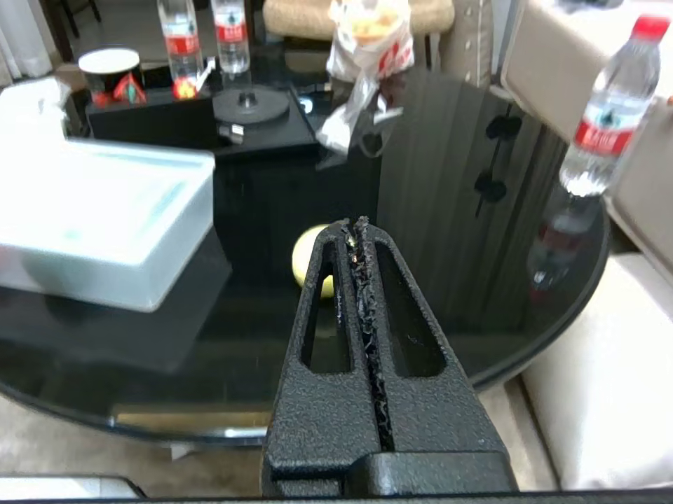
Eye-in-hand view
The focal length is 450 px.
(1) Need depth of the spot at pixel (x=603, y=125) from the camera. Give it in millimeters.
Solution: 548 mm
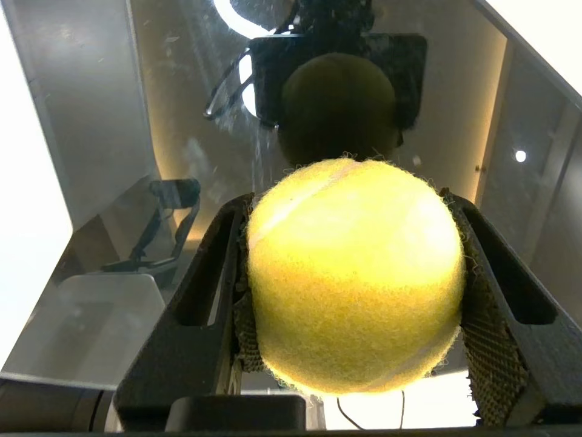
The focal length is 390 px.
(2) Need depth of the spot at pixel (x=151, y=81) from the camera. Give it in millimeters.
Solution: 146 mm
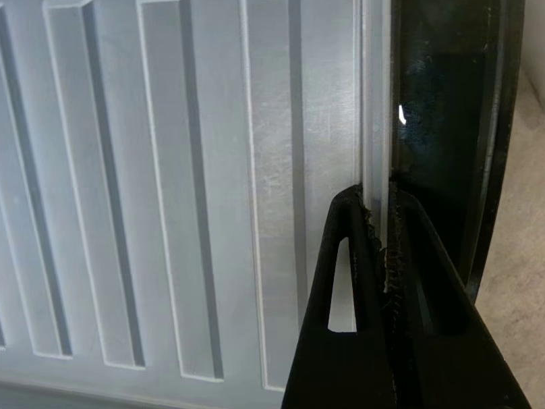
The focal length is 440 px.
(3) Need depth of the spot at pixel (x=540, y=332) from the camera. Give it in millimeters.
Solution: 505 mm
